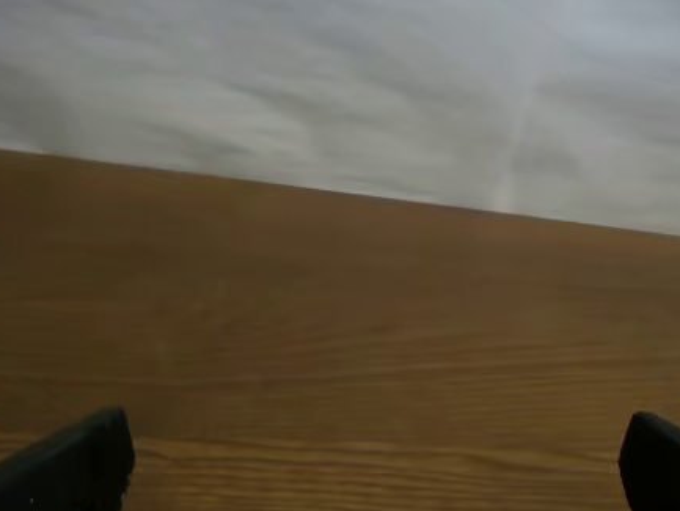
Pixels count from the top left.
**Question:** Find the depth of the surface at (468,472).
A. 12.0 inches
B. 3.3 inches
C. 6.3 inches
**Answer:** A.

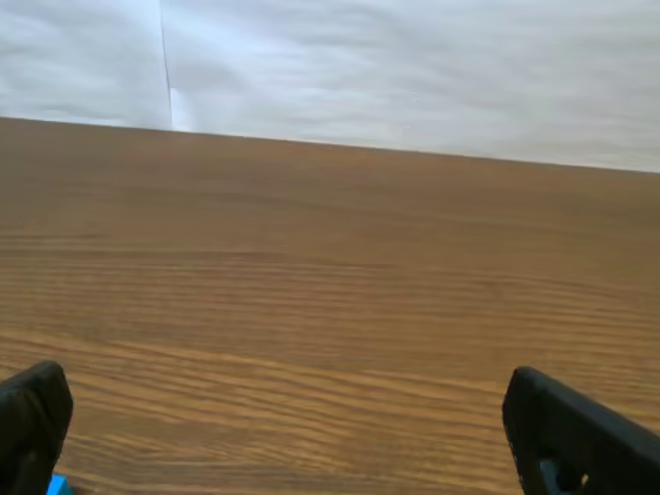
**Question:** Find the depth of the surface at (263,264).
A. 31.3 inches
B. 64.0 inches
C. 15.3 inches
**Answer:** C.

